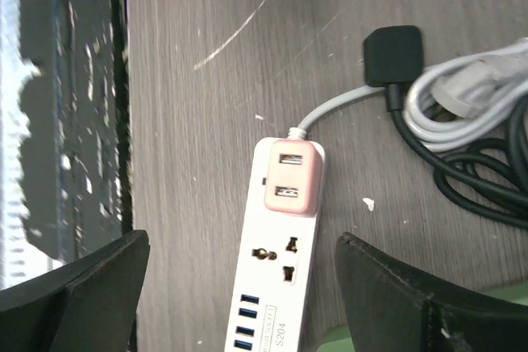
In this image, is the black plug located at 392,54 less than 210 millimetres from the tips of the fingers? Reply YES or NO.

YES

Is the strip located at 274,282 on the left or right of the gripper as seen in the photo?

right

What's the forward offset of the strip located at 274,282 from the fingertips along the tool axis?

24 millimetres

